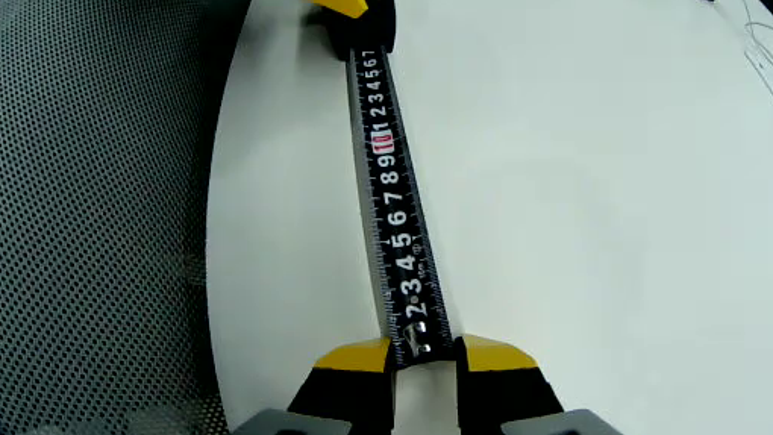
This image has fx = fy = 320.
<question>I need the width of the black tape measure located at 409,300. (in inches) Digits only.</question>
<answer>1.0</answer>
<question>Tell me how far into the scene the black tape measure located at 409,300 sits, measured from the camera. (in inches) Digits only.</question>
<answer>4.8</answer>
